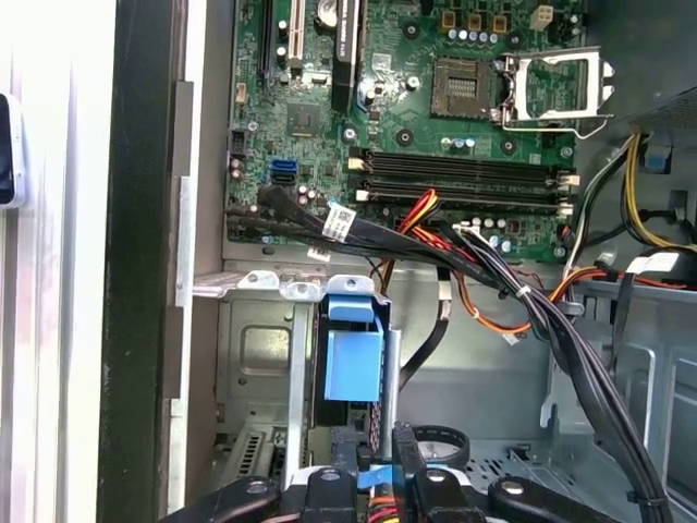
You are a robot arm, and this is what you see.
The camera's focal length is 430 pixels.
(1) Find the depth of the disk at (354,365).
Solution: around 164 mm
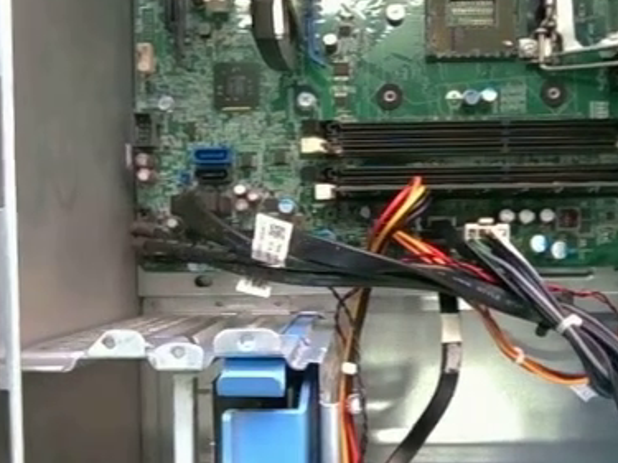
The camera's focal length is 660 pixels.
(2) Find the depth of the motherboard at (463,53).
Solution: around 303 mm
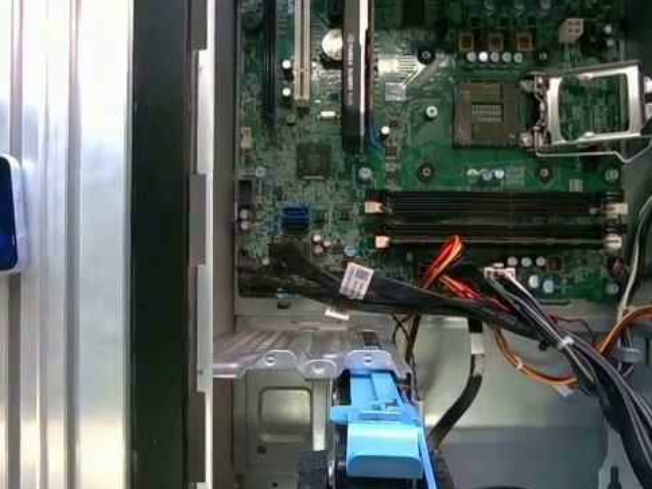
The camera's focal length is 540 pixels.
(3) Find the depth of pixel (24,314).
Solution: around 359 mm
